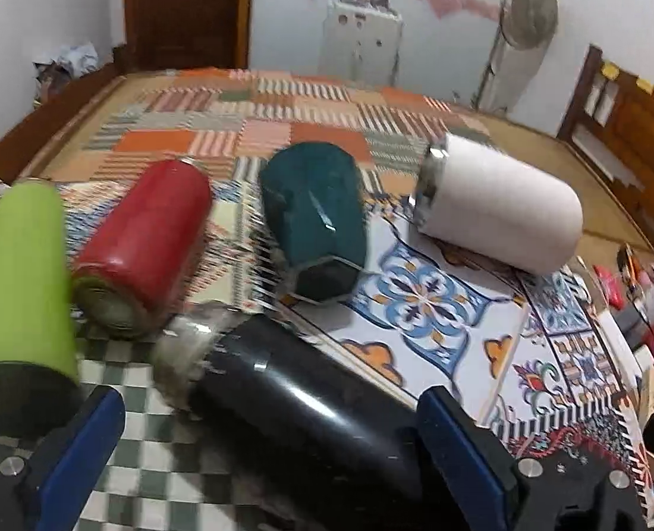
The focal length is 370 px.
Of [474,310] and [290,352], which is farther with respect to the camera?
[474,310]

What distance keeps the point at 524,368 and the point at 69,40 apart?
7.878 feet

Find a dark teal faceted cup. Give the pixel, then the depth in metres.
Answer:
[315, 228], 0.194 metres

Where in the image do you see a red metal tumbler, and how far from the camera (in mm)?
(145, 249), 167 mm

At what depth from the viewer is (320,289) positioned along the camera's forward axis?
0.207 meters

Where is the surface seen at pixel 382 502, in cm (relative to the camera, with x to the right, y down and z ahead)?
(2.0, 7.3, 9.6)

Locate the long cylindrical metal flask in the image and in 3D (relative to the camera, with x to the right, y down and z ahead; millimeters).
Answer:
[318,415], at (-2, 47, 108)

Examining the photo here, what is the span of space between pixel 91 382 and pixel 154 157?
0.623 metres

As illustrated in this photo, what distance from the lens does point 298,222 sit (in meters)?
0.199

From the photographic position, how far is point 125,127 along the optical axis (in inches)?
29.66

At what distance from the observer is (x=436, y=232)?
27.0 cm

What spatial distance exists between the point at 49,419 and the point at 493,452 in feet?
0.587

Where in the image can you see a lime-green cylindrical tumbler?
[21,297]

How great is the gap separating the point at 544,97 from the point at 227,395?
81.34 inches

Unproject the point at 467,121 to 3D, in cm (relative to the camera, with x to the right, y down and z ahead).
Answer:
(51.2, -51.2, 116.6)

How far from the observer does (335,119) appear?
2.989 feet

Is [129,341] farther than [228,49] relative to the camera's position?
No

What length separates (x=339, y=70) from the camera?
1590 mm

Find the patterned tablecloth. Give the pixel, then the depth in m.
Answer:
[425,291], 0.250 m

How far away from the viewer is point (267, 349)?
122mm

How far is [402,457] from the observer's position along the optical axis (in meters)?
0.102

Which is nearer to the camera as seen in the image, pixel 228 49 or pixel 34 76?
pixel 34 76
